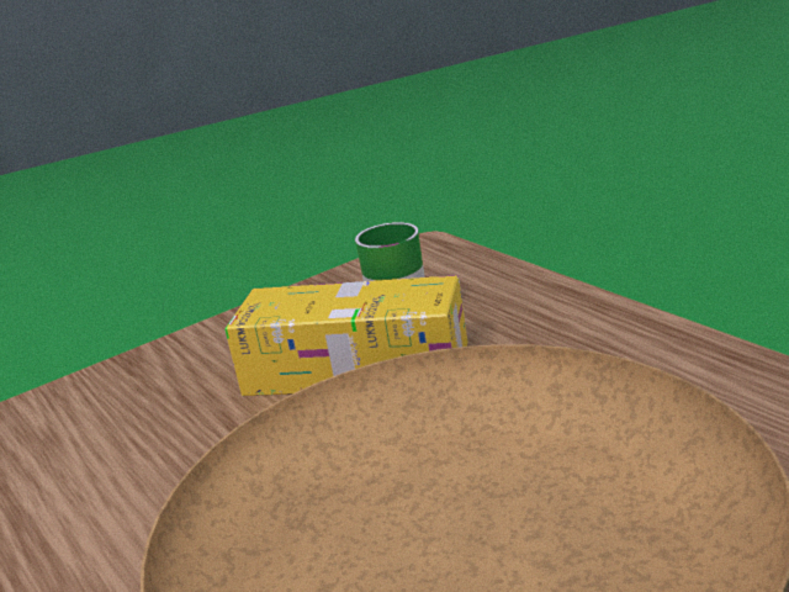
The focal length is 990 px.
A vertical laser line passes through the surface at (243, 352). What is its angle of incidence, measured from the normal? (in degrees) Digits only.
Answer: 90
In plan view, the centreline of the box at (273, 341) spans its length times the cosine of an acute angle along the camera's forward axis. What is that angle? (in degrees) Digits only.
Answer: 76
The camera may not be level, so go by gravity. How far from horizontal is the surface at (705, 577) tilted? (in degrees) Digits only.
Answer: 21
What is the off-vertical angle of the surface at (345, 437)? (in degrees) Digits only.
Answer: 62
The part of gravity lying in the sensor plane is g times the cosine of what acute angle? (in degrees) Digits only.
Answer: 24
